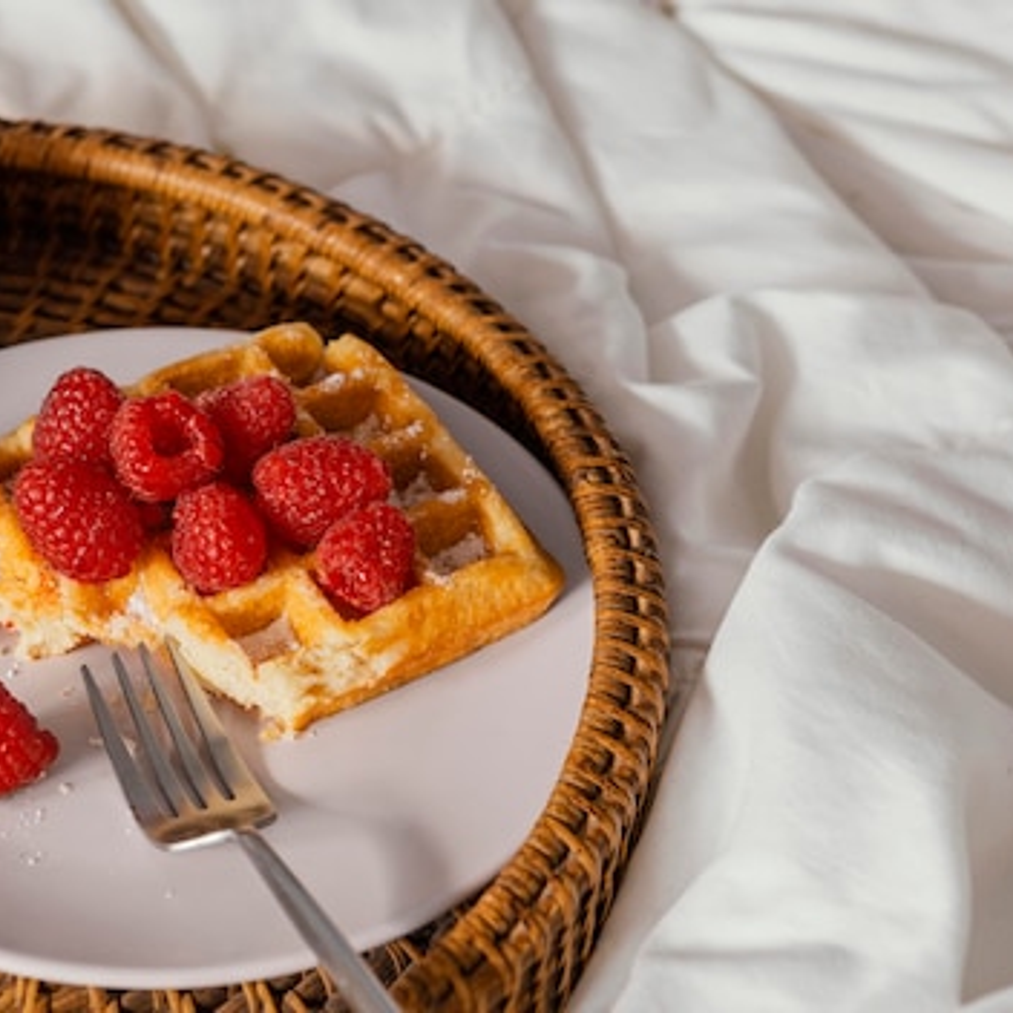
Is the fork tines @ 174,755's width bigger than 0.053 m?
no
